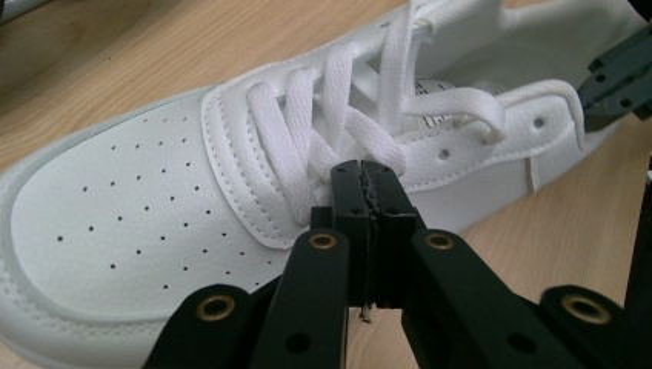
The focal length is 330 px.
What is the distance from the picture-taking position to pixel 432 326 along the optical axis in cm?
6.8

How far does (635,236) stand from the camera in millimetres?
244

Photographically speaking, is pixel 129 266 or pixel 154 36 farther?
pixel 154 36

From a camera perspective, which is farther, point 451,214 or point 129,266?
point 451,214

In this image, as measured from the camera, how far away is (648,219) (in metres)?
0.27

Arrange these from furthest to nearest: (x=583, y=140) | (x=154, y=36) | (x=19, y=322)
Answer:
(x=154, y=36) → (x=583, y=140) → (x=19, y=322)

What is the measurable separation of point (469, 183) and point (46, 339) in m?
0.15

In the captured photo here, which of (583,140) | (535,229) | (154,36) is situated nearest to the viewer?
(583,140)

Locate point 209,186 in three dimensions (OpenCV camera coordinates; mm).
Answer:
(-37, 1, 107)

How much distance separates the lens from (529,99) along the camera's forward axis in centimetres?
10.9

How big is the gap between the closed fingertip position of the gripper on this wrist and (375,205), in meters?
0.03

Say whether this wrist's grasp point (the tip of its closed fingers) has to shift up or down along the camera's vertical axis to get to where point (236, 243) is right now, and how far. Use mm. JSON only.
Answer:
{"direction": "down", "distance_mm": 18}

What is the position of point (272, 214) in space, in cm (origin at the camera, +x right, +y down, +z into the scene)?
(-1.8, 1.0, 11.3)

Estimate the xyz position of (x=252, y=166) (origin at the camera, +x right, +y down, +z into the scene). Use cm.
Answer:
(-2.3, -0.6, 10.4)

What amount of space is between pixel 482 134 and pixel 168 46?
0.17 metres

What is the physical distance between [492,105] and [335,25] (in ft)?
0.51

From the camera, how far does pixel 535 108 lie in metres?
0.11

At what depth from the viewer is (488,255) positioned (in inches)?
7.75

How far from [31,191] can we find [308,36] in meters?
0.17

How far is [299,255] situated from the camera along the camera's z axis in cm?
6.9

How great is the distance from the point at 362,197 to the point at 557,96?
75 millimetres

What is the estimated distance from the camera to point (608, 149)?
0.27 meters

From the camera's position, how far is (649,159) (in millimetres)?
283

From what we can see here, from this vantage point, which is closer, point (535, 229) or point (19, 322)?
point (19, 322)

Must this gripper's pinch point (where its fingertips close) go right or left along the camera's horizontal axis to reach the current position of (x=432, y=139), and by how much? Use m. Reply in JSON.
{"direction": "right", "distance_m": 0.027}

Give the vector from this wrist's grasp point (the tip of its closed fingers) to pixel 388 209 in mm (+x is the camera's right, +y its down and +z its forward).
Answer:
(5, 4, -30)

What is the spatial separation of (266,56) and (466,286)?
181mm
